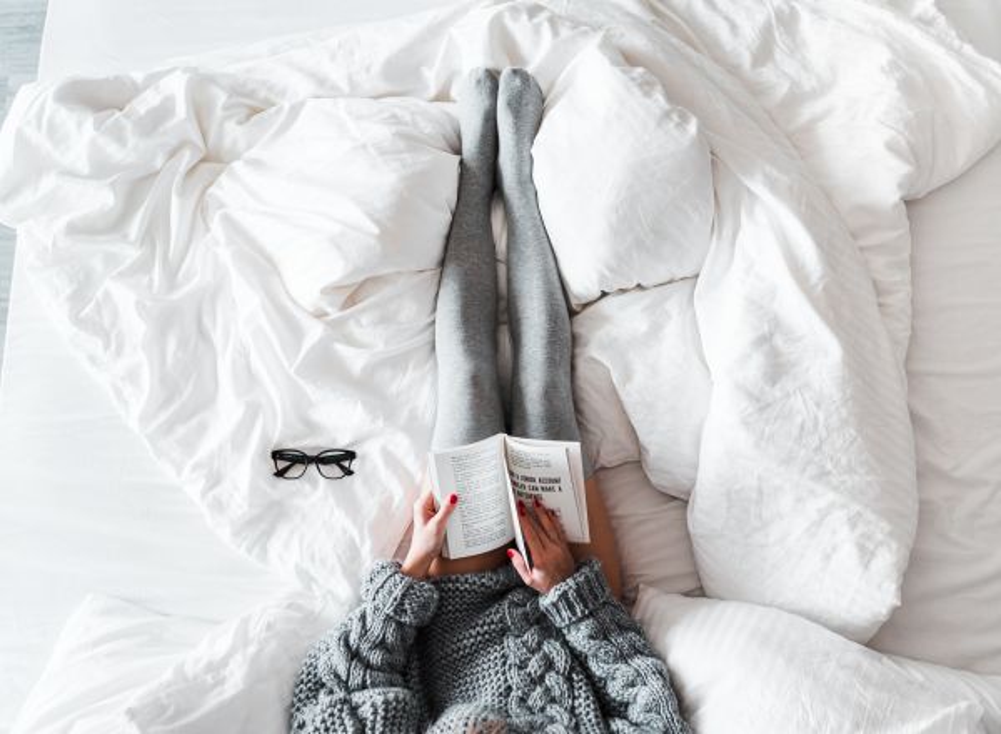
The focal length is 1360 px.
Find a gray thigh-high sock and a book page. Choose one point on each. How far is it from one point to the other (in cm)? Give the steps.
Gray thigh-high sock: at (531, 276), depth ≈ 236.7 cm
Book page: at (474, 496), depth ≈ 222.0 cm
Offset across the image ≈ 38.2 cm
Depth offset = 236.7 - 222.0 = 14.7 cm
Straight-line distance = √(offset across the image² + depth offset²) = √(38.2² + 14.7²) = 40.9 cm
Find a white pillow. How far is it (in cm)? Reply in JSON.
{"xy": [619, 179], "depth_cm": 226.7}
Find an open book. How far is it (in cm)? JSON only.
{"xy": [503, 489], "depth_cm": 224.1}
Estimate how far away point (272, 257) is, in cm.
237.6
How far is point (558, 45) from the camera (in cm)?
245.3
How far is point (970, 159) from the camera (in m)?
2.365
